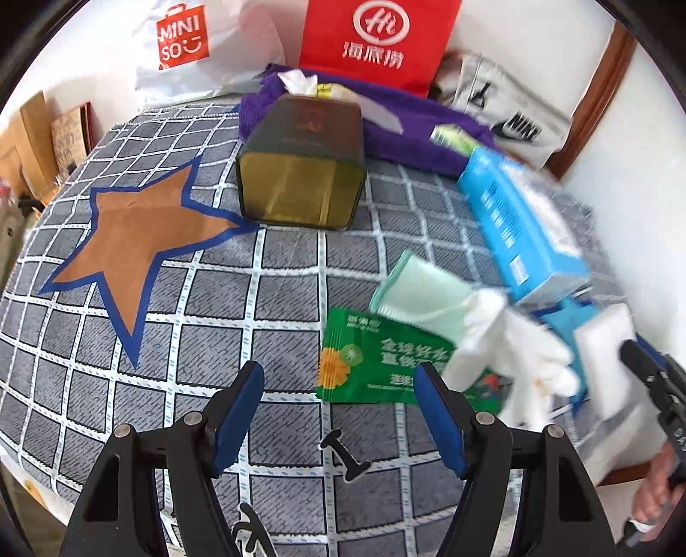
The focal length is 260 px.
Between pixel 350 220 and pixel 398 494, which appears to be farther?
pixel 350 220

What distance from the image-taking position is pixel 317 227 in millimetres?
187

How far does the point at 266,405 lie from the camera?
12.5 centimetres

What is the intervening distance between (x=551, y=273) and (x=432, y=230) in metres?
0.11

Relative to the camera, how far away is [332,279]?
16.8 cm

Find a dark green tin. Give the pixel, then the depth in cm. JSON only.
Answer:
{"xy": [305, 167], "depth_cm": 14.2}

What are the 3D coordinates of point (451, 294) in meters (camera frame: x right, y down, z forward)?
(0.072, -0.002, 0.159)

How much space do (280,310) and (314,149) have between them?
9.8cm

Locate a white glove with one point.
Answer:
[510,347]

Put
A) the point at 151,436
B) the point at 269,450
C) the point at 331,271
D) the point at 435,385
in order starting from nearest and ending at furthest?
the point at 151,436
the point at 435,385
the point at 269,450
the point at 331,271

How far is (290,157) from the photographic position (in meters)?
0.14

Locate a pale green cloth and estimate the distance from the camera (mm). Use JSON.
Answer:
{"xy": [420, 291], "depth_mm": 161}

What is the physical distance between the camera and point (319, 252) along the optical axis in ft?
0.58

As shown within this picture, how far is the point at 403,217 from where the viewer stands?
0.700 ft

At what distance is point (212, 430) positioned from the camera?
0.07 meters

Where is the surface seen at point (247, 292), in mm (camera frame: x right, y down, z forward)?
(-55, -3, 152)

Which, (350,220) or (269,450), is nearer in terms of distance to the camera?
(269,450)

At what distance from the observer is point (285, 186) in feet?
0.51

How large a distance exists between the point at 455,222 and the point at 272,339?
0.645 feet

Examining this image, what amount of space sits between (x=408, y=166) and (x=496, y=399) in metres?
0.24

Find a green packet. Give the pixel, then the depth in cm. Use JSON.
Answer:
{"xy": [369, 364], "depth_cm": 14.1}

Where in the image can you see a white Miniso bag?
(189,47)
